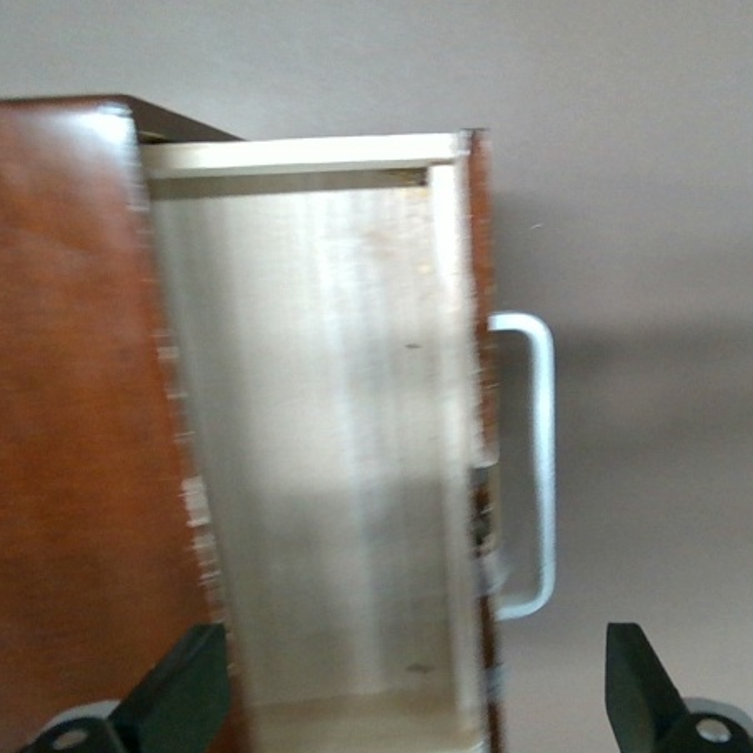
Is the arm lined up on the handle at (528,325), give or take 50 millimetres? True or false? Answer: False.
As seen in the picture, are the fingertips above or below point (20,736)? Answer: Above.
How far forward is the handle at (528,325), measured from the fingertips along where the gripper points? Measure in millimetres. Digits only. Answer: 164
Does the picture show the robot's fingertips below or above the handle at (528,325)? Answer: Below.
